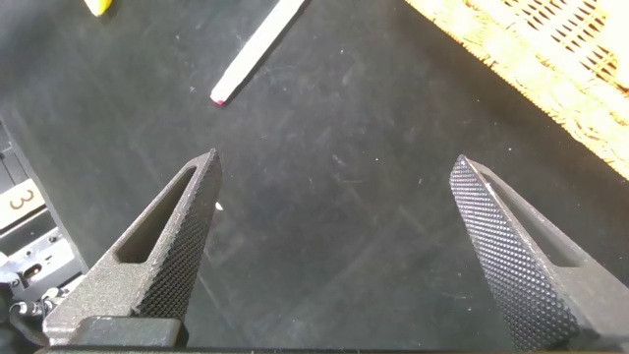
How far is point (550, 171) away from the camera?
0.793 feet

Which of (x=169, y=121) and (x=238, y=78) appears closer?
(x=238, y=78)

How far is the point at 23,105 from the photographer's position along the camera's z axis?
0.441 m

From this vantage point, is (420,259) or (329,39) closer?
(420,259)

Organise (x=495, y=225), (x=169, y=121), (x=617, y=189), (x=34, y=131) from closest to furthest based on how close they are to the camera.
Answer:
(x=495, y=225) → (x=617, y=189) → (x=169, y=121) → (x=34, y=131)

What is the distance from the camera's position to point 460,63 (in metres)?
0.266

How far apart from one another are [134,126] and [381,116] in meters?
0.289

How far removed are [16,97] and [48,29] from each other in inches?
4.20

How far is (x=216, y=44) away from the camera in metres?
0.346

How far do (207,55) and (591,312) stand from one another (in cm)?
36.9

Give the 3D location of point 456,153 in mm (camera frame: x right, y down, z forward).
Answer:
(119, -22, 263)

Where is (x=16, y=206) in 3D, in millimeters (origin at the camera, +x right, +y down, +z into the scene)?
(-432, 39, 460)

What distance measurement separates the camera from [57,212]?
0.414m

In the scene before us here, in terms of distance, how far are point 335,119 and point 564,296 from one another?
9.53 inches

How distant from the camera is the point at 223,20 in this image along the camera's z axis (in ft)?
1.133

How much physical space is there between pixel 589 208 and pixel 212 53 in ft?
1.211

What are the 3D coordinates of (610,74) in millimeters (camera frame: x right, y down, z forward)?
(219, -78, 232)

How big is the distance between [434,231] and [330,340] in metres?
0.133

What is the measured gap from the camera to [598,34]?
234 mm

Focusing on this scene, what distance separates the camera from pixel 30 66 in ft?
1.445

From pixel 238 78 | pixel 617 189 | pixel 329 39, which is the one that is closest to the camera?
pixel 617 189

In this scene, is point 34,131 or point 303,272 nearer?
point 303,272

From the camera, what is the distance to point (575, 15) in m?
0.238
